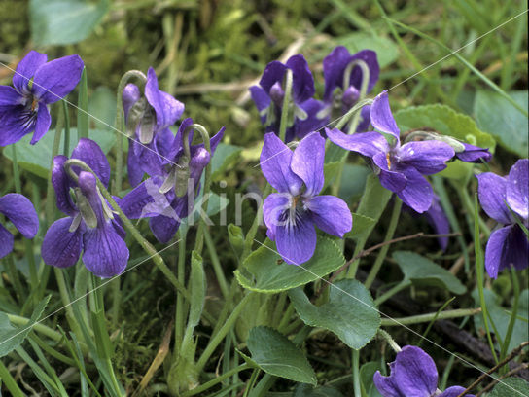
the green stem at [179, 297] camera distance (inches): 6.5
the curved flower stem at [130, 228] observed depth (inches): 6.0
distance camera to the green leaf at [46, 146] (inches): 7.2
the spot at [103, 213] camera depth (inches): 5.9
